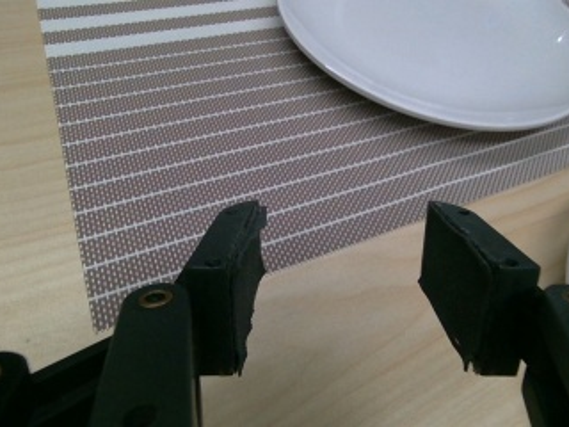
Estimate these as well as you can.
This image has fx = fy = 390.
What's the distance from my viewpoint to the surface at <496, 321>?
(1) 10.7 cm (2) 25.1 cm (3) 16.4 cm (4) 7.0 cm
Answer: 4
Could you estimate how far the surface at <27, 41> is from the camera?
(1) 31.2 cm (2) 21.5 cm
Answer: 2
Give me the depth of the surface at <269, 159>.
(1) 9.6 cm (2) 4.9 cm (3) 18.5 cm (4) 2.6 cm
Answer: 3
Is the surface at <504, 36> nearer than 10 cm to the camera or not?
(1) Yes (2) No
Answer: 2
Camera distance of the surface at <248, 153>?
(1) 36.6 cm (2) 18.6 cm (3) 141.8 cm (4) 72.0 cm
Answer: 2
